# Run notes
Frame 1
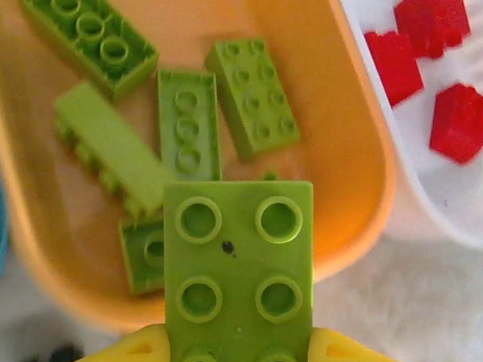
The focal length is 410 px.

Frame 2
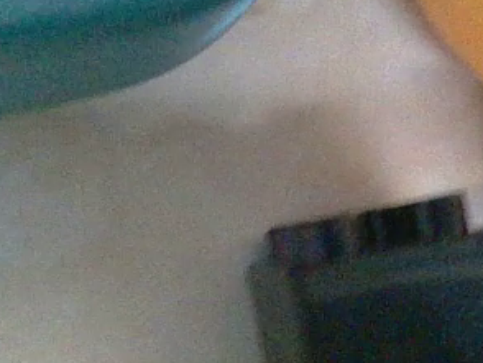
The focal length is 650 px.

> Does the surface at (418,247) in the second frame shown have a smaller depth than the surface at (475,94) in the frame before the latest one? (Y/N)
Y
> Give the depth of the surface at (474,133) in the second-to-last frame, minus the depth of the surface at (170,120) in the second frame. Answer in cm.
17.2 cm
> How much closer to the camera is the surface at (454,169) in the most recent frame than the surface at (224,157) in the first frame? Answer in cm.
11.5 cm
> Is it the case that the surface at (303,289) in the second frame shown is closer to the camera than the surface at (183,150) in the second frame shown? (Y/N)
Y
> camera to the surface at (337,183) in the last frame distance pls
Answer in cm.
about 11.2 cm
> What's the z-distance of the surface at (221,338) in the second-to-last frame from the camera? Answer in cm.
about 8.5 cm
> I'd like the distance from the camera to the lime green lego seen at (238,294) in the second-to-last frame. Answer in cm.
about 8.5 cm
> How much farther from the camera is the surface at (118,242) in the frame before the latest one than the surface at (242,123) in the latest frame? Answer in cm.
8.8 cm
